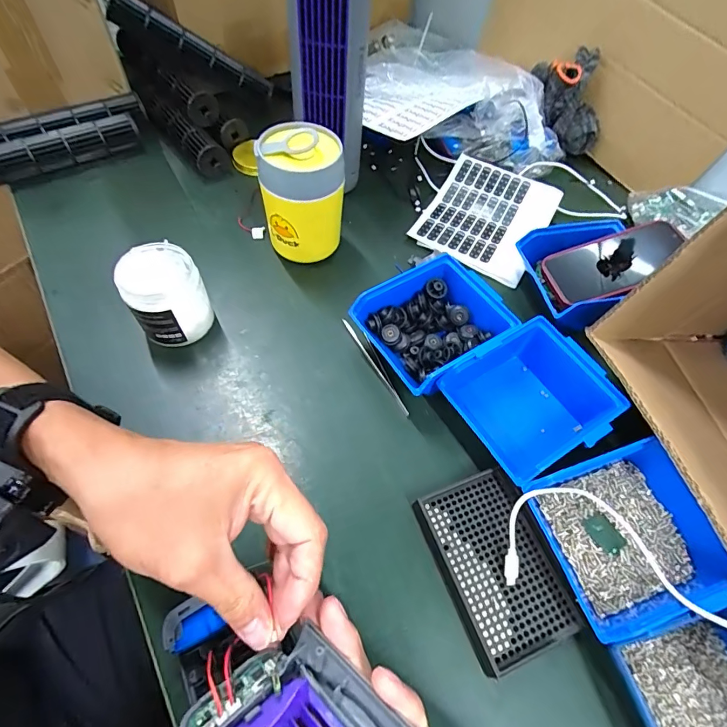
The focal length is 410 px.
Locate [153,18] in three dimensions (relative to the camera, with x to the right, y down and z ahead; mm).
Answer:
(-293, -482, 578)

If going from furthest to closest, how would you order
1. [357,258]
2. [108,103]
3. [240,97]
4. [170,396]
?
[240,97] > [108,103] > [357,258] > [170,396]

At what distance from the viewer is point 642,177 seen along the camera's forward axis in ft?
2.375

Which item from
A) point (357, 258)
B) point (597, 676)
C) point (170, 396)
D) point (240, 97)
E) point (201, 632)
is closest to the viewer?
point (201, 632)

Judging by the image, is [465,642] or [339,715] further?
[465,642]

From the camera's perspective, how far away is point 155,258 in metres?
0.418

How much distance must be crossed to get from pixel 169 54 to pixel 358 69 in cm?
33.6

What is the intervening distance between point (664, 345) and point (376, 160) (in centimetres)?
48.7

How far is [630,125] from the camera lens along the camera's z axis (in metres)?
0.686

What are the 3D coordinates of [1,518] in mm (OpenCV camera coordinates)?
(-186, 80, 213)

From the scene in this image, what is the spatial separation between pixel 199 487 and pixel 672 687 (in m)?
0.374

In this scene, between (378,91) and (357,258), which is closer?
(357,258)

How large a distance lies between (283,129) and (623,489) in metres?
0.490

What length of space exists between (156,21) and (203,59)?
2.74 inches

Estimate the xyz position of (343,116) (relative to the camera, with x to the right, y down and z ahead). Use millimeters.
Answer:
(-24, -301, 505)

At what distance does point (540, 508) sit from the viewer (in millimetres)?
360

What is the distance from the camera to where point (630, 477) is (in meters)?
0.373

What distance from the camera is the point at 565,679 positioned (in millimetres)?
318

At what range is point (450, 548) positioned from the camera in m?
0.346

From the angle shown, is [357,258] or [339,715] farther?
[357,258]

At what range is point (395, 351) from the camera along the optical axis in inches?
17.79

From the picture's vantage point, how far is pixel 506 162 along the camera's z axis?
0.631 m

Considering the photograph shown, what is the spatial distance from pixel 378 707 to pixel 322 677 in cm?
3.4
